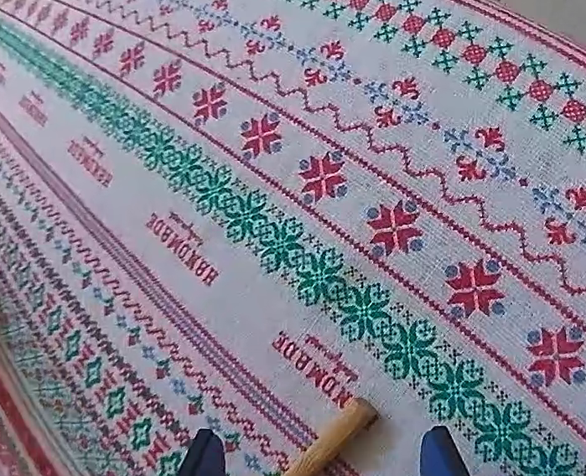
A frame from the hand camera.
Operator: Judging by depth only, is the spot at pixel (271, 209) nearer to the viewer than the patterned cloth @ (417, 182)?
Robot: Nope
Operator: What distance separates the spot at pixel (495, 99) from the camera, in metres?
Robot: Approximately 0.134 m
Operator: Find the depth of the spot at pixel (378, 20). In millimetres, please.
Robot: Approximately 156 mm
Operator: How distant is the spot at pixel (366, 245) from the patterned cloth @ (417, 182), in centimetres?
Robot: Approximately 2.3 cm
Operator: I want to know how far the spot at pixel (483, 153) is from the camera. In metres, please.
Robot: Approximately 0.135 m
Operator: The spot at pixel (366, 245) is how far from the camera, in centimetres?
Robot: Approximately 14.8 cm
